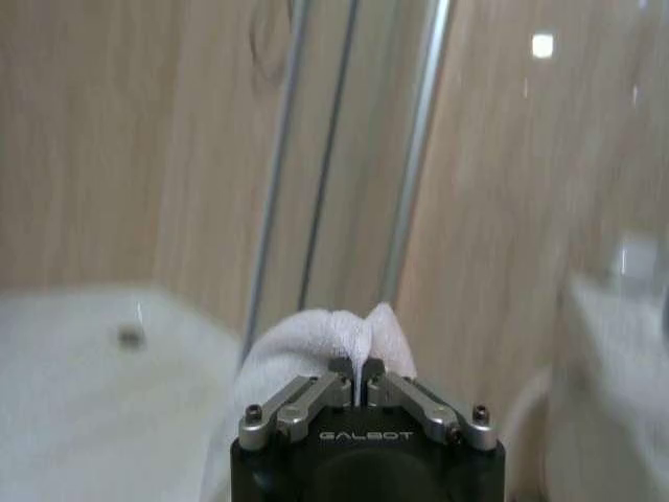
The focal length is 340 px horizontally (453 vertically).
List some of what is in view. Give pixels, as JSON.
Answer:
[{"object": "towel", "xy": [315, 341]}]

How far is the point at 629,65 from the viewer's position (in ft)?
2.085

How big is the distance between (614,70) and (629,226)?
0.225m

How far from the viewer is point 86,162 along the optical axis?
3.035 ft

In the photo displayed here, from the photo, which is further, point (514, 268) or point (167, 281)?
point (167, 281)

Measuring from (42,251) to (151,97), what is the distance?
1.432 feet

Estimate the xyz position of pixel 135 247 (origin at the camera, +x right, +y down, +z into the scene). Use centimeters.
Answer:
(-63.8, -1.9, 107.0)

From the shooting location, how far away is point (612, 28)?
0.644 meters

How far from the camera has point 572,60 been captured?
0.672 meters

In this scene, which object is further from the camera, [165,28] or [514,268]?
[165,28]

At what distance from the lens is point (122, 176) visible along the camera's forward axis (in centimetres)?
100.7

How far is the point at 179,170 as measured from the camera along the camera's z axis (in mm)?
1029

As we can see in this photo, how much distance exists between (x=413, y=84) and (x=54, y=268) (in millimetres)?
993

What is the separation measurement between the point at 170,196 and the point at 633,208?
114.7 cm

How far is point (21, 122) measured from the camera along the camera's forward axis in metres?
0.801

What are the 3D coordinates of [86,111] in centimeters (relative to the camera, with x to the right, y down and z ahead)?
(-67.2, -28.8, 90.5)

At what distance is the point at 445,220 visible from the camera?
774 millimetres
